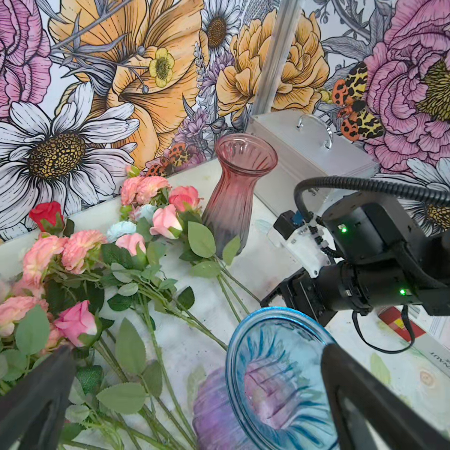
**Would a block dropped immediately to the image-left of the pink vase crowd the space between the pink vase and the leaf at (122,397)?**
yes

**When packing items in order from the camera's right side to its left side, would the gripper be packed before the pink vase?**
no

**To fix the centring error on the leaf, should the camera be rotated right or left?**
left

